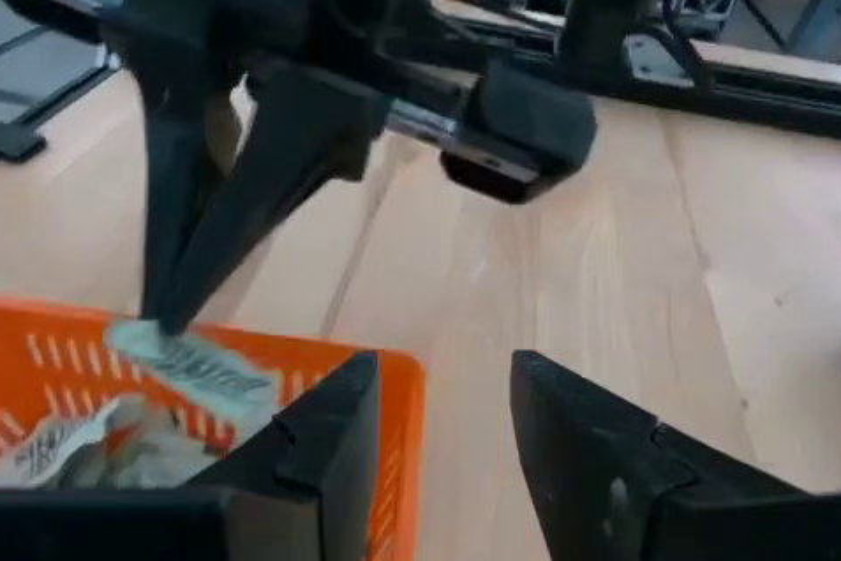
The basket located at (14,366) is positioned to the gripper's left.
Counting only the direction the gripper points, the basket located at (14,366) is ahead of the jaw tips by 8 centimetres.
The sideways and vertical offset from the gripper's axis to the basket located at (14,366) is 14 centimetres left and 4 centimetres down.
